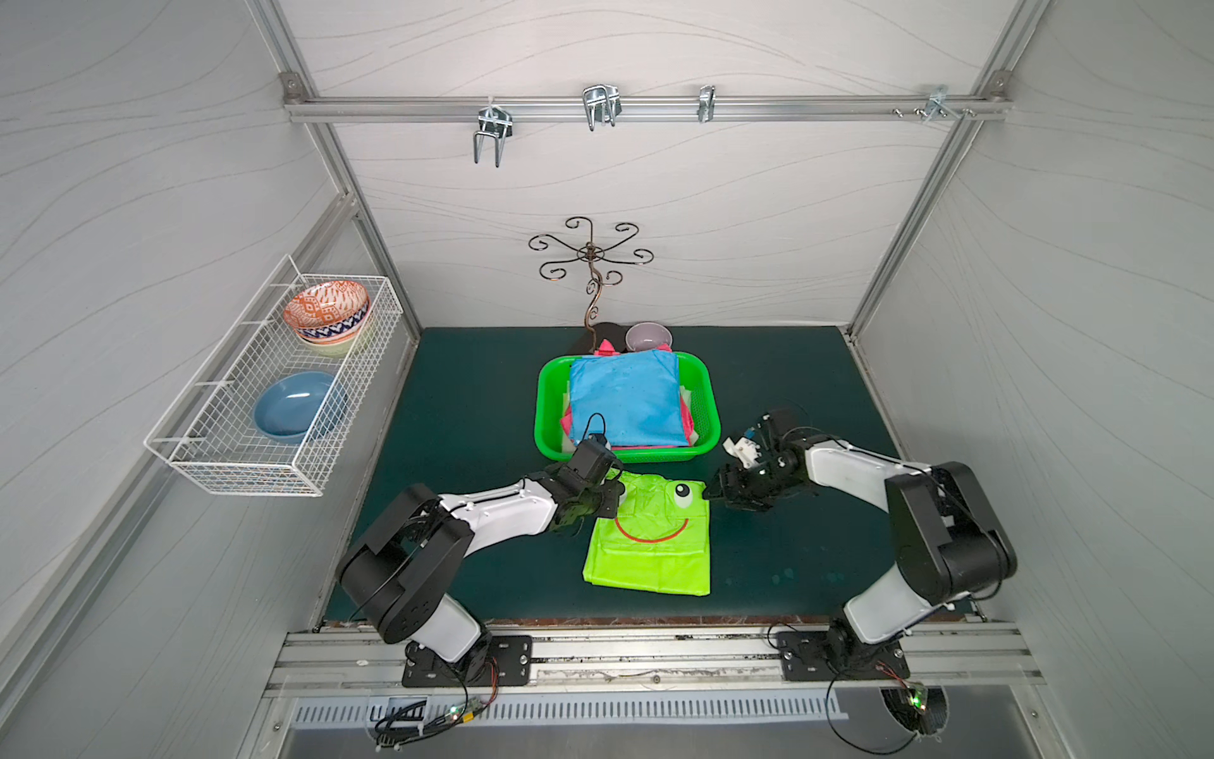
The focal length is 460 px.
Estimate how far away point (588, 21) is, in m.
0.74
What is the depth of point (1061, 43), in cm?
70.1
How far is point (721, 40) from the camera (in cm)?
76.3
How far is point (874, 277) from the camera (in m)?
1.13
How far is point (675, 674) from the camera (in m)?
0.74
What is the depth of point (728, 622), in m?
0.80
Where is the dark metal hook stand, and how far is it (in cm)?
(592, 254), 93.3 cm
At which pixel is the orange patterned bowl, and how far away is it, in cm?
(327, 312), 75.0 cm
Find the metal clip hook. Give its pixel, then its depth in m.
(602, 103), 0.774 m
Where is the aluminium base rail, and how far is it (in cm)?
(563, 655), 76.7 cm
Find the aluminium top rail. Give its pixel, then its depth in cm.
(296, 107), 77.7 cm
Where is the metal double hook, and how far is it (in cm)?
(497, 123), 79.7 cm
